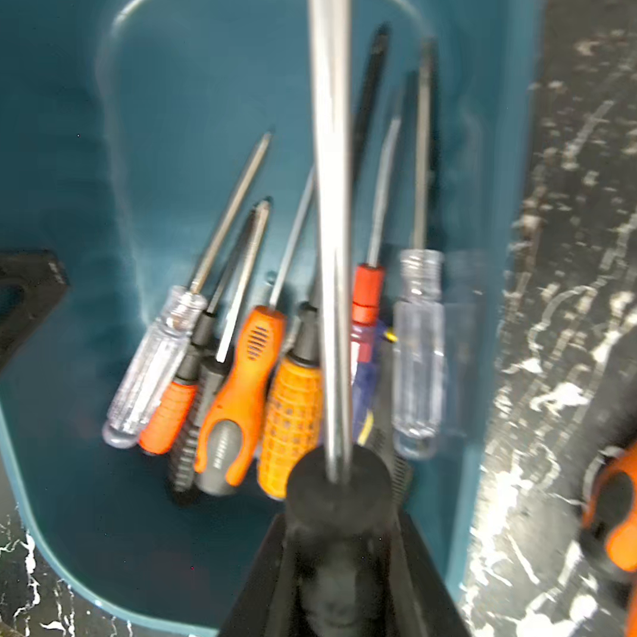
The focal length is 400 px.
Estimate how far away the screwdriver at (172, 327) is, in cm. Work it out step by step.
Actual size ≈ 15.2 cm
Edges: (113, 446), (270, 133)
Size in the image = √((270 - 113)² + (446 - 133)²) = 350 px
Distance = focal length · actual size / size in the image = 400 · 15.2 / 350 = 17.4 cm
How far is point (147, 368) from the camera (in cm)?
18.1
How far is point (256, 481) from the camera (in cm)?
20.1
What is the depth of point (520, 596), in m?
0.192
